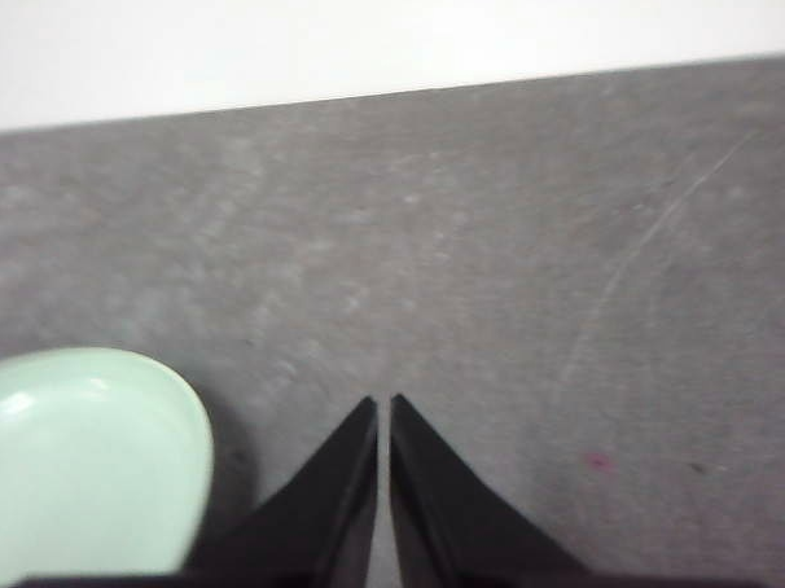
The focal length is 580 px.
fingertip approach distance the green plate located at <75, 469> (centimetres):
12.2
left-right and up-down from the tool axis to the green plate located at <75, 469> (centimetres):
14.5 left, 11.4 down
